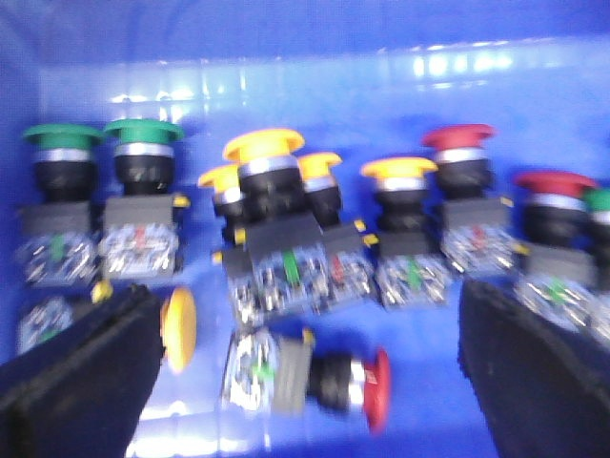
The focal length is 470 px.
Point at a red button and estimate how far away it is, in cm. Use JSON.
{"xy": [460, 135], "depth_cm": 24.2}
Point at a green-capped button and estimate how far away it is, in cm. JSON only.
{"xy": [132, 131], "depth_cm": 23.2}
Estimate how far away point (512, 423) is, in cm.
8.6
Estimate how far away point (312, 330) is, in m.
0.250
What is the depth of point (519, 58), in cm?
28.0
